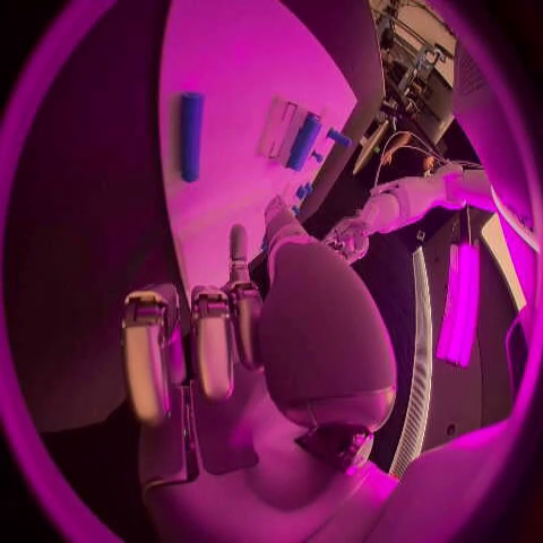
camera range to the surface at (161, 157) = 8 cm
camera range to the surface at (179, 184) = 10 cm
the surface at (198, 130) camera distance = 7 cm
